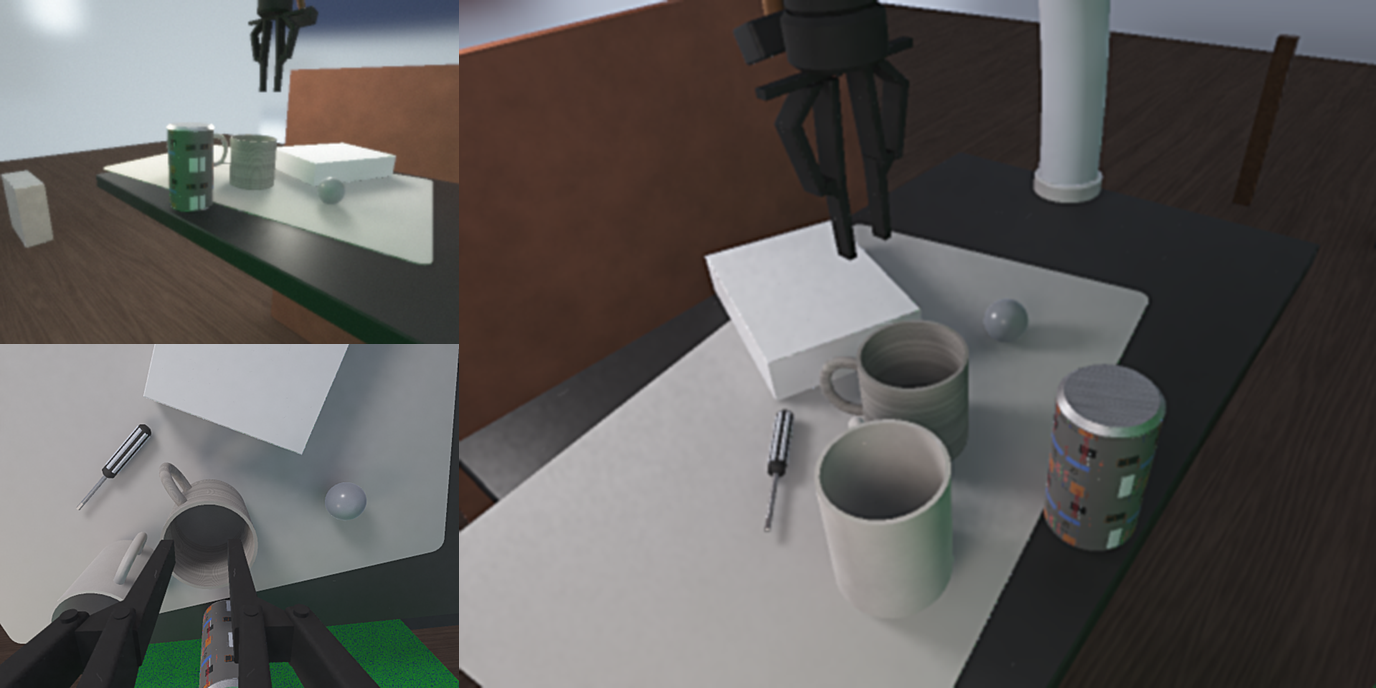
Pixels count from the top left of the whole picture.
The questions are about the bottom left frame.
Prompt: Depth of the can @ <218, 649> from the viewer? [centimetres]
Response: 27cm.

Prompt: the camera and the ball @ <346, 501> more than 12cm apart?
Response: Yes.

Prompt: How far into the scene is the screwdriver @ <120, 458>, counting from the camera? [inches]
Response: 10in.

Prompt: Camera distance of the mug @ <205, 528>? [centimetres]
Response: 31cm.

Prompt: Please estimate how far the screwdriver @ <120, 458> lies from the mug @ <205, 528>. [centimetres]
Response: 12cm.

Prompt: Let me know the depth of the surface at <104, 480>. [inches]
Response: 11in.

